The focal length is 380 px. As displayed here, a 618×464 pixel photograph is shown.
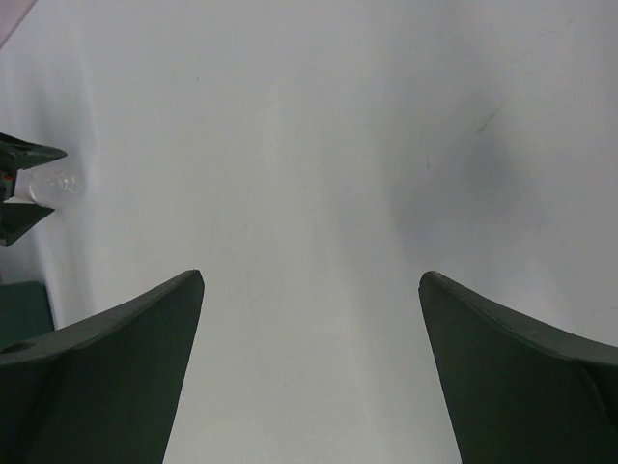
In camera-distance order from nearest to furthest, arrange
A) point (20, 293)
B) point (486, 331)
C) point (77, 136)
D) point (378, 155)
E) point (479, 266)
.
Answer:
point (486, 331) < point (479, 266) < point (378, 155) < point (77, 136) < point (20, 293)

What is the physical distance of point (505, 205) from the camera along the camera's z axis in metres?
0.238

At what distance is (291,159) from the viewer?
0.324 metres

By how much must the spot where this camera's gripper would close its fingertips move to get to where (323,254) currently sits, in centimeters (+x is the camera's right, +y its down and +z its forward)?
(0.9, 0.0, 16.4)

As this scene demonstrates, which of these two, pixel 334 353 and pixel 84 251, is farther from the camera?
pixel 84 251

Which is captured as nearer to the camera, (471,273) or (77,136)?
(471,273)

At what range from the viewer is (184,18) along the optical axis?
38.3 centimetres

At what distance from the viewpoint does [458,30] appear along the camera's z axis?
246mm

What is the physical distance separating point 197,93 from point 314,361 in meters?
0.284

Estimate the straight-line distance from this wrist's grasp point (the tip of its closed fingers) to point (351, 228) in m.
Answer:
0.153

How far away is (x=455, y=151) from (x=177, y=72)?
0.989ft

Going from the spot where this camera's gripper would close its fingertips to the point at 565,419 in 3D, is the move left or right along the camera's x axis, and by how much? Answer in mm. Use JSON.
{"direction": "right", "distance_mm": 44}

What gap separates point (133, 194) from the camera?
1.482ft

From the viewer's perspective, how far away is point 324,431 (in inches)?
12.83

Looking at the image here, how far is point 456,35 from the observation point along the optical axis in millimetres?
247

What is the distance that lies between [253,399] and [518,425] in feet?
1.089

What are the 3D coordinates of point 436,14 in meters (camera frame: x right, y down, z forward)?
(0.083, -0.148, 0.252)

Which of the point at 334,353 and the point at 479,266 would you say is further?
the point at 334,353

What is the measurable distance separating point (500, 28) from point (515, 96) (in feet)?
0.143

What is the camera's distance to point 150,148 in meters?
0.429

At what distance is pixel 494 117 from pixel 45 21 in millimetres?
629

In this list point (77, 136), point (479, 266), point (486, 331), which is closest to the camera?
point (486, 331)

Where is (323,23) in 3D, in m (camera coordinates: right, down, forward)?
(0.008, -0.168, 0.299)

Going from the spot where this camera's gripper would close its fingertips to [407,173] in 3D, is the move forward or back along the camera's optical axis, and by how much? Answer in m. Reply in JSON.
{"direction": "forward", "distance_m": 0.121}

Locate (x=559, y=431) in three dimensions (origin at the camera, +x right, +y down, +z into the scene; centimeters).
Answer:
(4.4, 3.5, 6.7)

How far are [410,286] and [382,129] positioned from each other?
117mm

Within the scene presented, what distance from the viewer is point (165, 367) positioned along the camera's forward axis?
11.4 centimetres
